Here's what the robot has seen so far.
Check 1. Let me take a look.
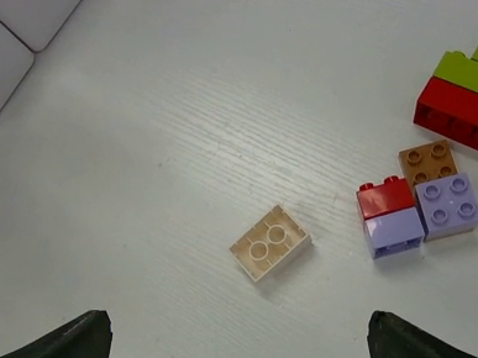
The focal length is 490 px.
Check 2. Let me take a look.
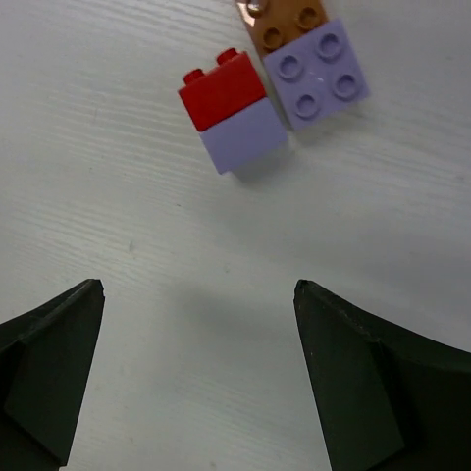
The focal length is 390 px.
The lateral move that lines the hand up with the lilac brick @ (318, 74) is 2 in to the right.
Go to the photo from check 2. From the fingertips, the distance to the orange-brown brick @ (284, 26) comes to 5 in.
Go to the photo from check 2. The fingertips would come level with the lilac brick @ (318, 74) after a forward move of 2 in.
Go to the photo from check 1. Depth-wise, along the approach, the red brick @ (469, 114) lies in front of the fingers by 7 in.
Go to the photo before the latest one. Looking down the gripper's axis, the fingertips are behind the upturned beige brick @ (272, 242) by 5 in.
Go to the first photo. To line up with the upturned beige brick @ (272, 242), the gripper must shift right.
